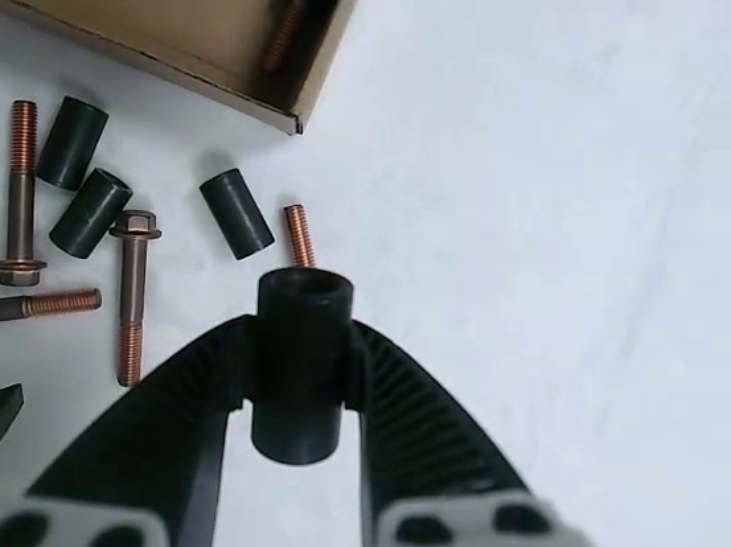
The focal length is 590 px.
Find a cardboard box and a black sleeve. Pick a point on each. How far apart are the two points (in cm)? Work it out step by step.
Cardboard box: pixel (135, 8), depth ~ 23.8 cm
Black sleeve: pixel (302, 373), depth ~ 12.9 cm
Difference in the image plane ~ 14.2 cm
Depth difference = 23.8 - 12.9 = 10.9 cm
Straight-line distance = sqrt(difference in the image plane**2 + depth difference**2) = sqrt(14.2**2 + 10.9**2) = 17.9 cm
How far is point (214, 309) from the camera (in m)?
0.256
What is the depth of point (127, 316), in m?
0.247
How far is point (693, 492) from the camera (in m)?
0.267
